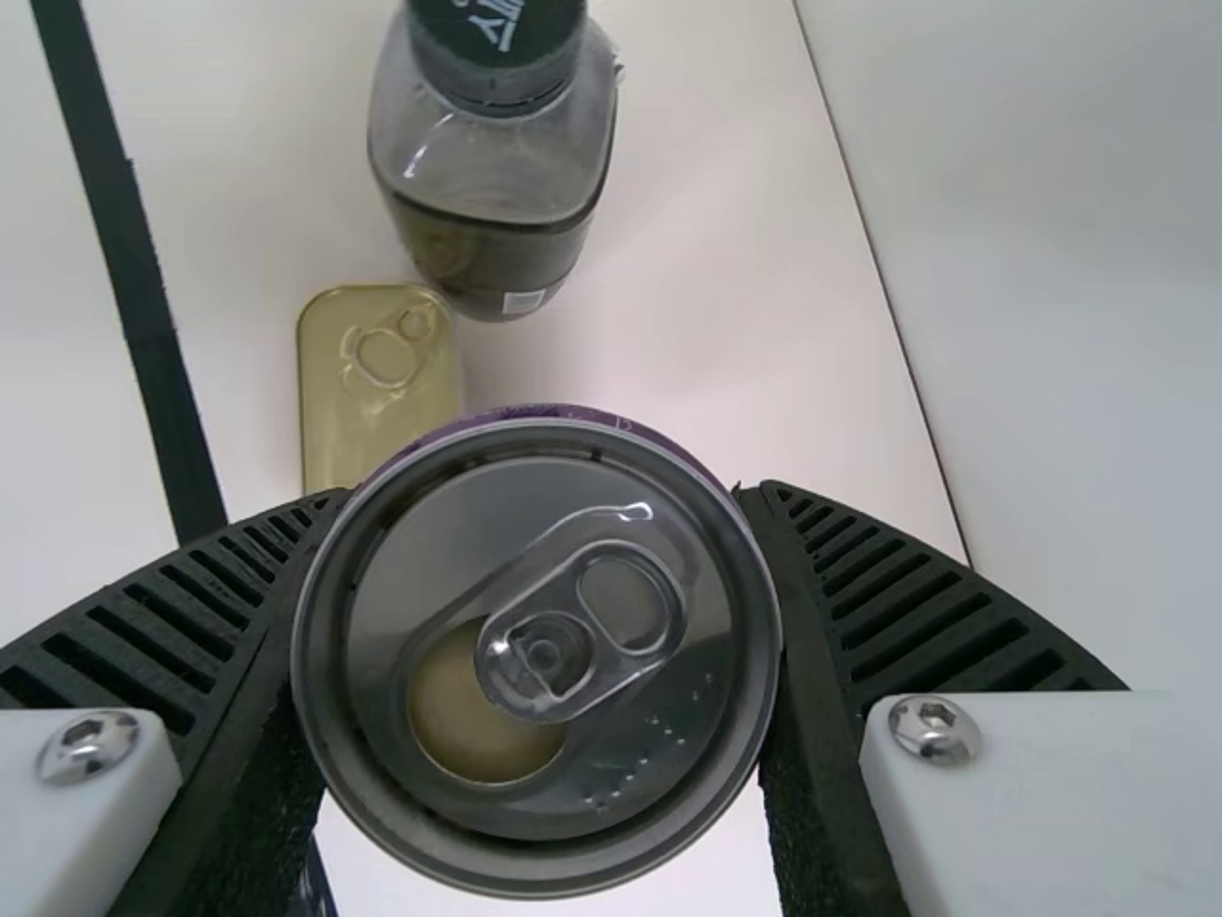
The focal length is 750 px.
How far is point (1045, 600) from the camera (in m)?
0.309
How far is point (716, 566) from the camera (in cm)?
8.6
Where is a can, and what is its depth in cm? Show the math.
Location: (537, 639)
Endpoints: (316, 754), (759, 552)
Apparent size = √((759 - 316)² + (754 - 552)²) = 487 px
True size ≈ 5.3 cm
Distance = focal length × true size / apparent size = 750 × 5.3 / 487 = 8.2 cm
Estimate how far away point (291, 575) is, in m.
0.095
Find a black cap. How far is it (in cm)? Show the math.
Location: (499, 58)
Endpoints: (417, 58), (575, 58)
Apparent size = 575 - 417 = 158 px
True size ≈ 3.5 cm
Distance = focal length × true size / apparent size = 750 × 3.5 / 158 = 16.6 cm
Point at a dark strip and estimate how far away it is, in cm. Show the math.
Location: (107, 176)
Endpoints: (110, 271), (156, 258)
Apparent size = √((156 - 110)² + (271 - 258)²) = 48 px
True size ≈ 1.8 cm
Distance = focal length × true size / apparent size = 750 × 1.8 / 48 = 28.1 cm
